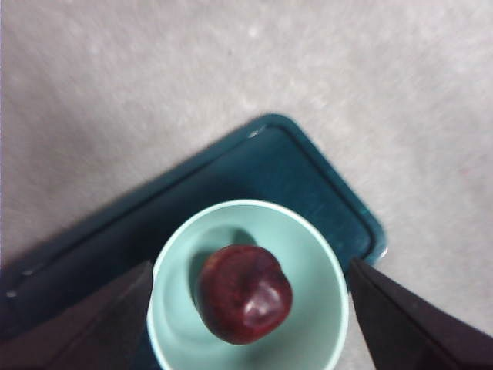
**Can you tell me the distance from the gripper's fingers to the teal bowl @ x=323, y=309? Reply in plain English.**
Right now, the teal bowl is 129mm from the gripper tips.

**Operator question: how far should I jog the arm left/right and up/down to center on the plum? Reply in plain English.**
The gripper is lined up with the plum once it moves 6mm to the left and 64mm down.

**In a straight line, how far is the dark tray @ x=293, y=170 from the fingertips? Reply in plain English.**
From the end effector fingertips to the dark tray it is 196mm.

**What's the remaining forward stroke to the plum? Reply in plain English.**
Looking down the gripper's axis, the fingertips are behind the plum by 70mm.

